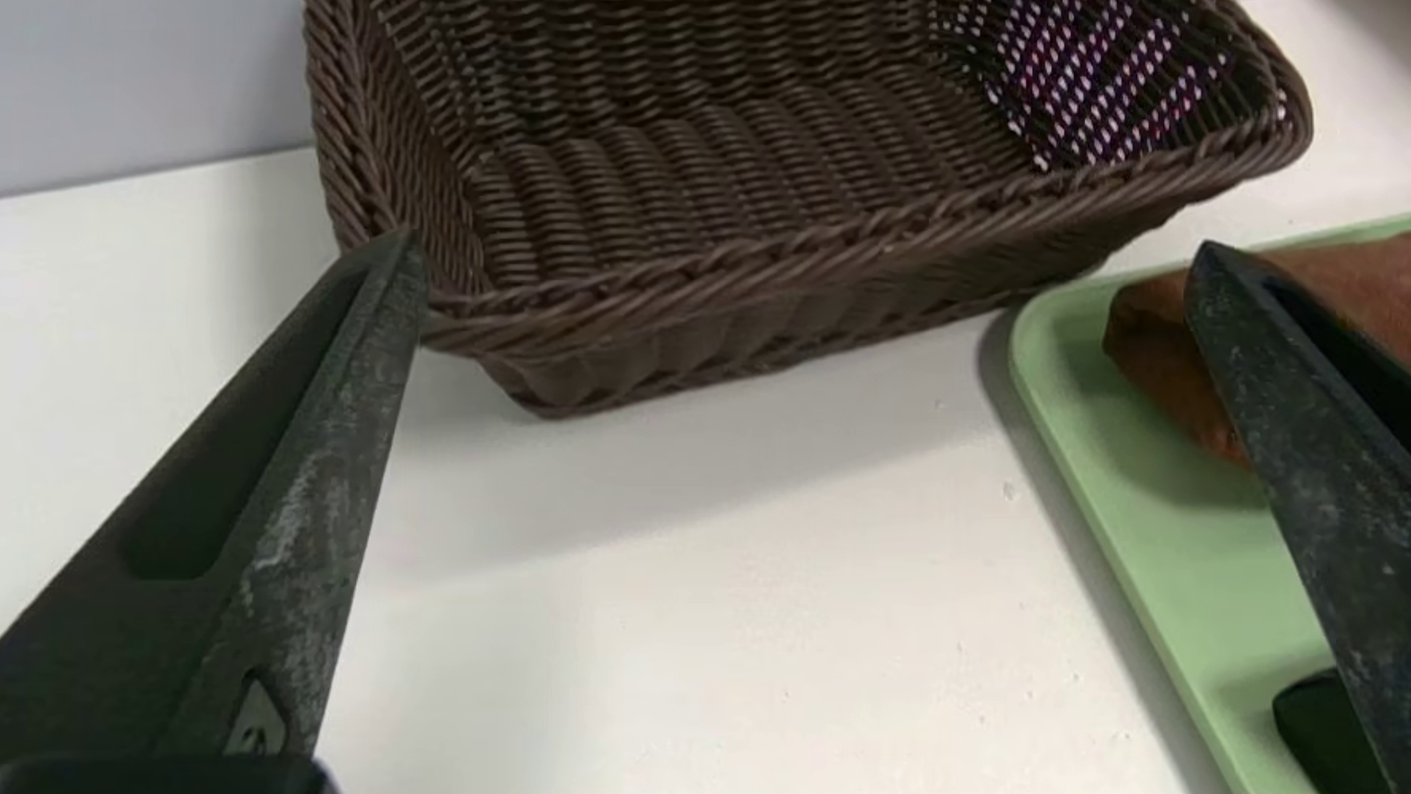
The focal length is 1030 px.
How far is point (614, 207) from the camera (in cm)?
40.3
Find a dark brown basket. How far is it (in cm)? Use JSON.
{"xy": [757, 104], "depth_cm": 44.4}
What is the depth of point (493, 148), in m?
0.423
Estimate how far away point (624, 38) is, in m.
0.415
